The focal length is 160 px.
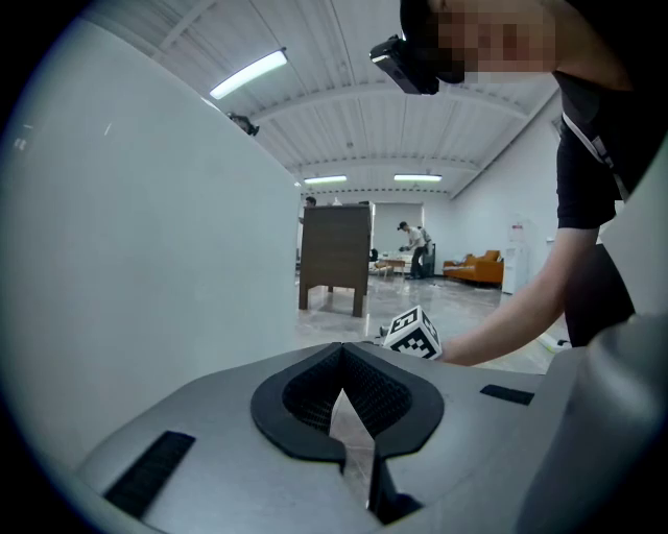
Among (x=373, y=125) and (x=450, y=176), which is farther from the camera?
(x=450, y=176)

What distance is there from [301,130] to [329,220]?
2.84 metres

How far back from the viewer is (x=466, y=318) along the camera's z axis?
40.56 inches

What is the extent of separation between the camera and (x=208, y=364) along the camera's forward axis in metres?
0.18

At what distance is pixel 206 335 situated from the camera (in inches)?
7.13

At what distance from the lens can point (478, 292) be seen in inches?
80.57

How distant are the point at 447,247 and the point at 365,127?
13.736 ft

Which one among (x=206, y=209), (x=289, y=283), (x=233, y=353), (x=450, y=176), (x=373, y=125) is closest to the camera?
(x=206, y=209)

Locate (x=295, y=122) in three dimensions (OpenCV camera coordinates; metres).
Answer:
(-0.781, -2.675, 2.260)

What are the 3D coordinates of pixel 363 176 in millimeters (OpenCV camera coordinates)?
(741, -2628, 4194)

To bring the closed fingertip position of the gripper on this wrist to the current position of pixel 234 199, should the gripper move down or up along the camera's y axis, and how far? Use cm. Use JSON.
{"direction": "up", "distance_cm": 16.4}

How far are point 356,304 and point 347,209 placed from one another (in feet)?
2.14

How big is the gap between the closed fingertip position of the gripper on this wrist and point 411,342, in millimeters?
145

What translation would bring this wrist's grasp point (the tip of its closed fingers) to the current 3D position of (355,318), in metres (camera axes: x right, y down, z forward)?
(0.107, 0.294, 0.916)

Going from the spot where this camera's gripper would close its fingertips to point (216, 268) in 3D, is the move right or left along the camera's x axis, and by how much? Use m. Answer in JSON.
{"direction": "left", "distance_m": 0.191}

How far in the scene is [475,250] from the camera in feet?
10.86

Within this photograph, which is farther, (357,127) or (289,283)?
(357,127)

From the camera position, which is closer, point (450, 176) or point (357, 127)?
point (357, 127)

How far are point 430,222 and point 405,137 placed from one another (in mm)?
2961

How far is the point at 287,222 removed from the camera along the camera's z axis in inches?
14.95

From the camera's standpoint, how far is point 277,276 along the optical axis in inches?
14.06

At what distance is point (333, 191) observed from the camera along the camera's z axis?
5208 millimetres

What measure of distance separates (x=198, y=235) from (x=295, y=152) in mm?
4121

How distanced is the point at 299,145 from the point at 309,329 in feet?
12.41

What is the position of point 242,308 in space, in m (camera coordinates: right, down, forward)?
(-0.174, 0.075, 0.258)

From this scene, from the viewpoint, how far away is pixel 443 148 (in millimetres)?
2543

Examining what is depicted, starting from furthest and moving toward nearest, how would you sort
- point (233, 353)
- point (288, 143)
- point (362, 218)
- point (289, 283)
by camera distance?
point (288, 143) → point (362, 218) → point (289, 283) → point (233, 353)
